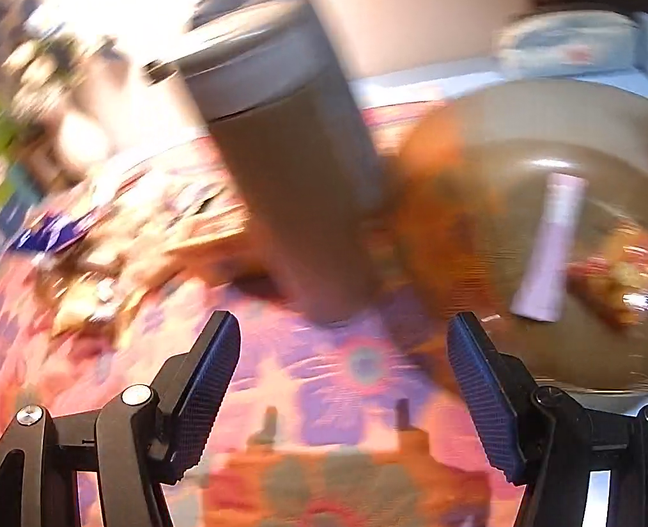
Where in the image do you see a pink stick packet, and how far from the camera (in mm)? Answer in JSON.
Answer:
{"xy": [550, 256], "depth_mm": 241}

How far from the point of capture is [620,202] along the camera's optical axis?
9.54 inches

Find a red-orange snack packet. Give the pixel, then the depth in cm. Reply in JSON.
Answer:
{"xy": [624, 275], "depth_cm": 20.2}

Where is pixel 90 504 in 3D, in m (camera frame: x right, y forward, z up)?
(-0.177, 0.219, -0.189)

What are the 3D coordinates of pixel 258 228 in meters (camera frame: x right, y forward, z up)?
(-0.035, 0.205, 0.018)

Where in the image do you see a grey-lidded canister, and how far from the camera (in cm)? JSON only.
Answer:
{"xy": [291, 148], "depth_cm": 16.5}

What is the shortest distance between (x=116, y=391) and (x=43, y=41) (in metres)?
0.51

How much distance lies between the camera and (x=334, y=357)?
0.833ft

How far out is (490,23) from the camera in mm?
424

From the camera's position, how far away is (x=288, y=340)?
0.27 metres

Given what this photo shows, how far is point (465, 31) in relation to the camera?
0.44 meters

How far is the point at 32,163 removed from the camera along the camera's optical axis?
0.58 meters

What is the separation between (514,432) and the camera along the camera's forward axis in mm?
68

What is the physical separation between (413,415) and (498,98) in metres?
0.25

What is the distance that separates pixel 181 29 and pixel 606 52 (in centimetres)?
58.3

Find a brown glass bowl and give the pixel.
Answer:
[598,148]

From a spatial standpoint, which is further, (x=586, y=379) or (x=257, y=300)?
(x=257, y=300)

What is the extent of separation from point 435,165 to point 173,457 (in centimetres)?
26.9

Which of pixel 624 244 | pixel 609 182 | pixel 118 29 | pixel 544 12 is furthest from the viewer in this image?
pixel 118 29

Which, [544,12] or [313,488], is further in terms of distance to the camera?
[544,12]

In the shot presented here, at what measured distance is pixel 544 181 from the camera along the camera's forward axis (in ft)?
0.93
